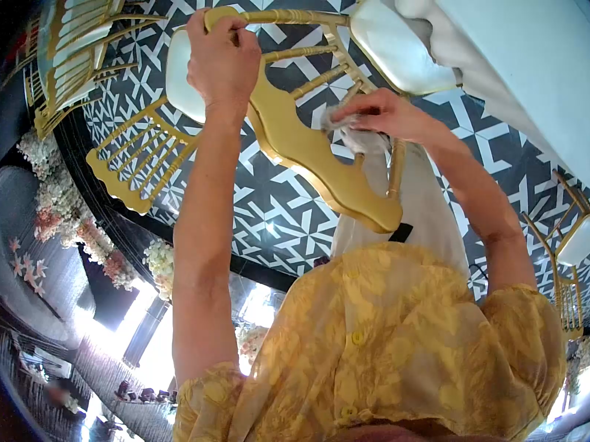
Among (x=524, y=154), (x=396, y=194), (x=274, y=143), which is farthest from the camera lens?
(x=524, y=154)

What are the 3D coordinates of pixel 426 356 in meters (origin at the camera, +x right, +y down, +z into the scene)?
(0.095, 0.104, 0.126)

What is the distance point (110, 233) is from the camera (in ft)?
15.167

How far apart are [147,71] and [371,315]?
1.965 m

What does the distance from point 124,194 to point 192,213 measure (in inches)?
28.81

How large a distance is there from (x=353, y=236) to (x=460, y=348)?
0.372 metres

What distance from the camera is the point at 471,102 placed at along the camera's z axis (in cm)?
72.0

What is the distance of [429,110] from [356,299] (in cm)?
106.2

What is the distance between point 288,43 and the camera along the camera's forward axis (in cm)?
85.6

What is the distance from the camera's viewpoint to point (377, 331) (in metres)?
0.188

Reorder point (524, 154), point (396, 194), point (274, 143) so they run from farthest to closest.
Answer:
point (524, 154) → point (396, 194) → point (274, 143)

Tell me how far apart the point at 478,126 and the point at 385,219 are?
39.85 inches

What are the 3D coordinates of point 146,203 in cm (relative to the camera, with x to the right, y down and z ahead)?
(-53.4, -5.9, 67.9)

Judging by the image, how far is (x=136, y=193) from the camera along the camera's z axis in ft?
2.261

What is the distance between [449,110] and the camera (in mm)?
811

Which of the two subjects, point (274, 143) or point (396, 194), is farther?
point (396, 194)

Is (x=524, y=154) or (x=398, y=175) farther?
(x=524, y=154)

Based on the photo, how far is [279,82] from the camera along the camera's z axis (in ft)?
3.446

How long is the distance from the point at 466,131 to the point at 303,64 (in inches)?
35.04

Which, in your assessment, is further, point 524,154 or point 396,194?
point 524,154

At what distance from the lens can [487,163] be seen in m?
0.872

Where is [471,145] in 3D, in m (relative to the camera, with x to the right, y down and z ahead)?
(0.910, -0.395, 0.859)

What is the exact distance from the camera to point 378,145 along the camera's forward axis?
1.020ft
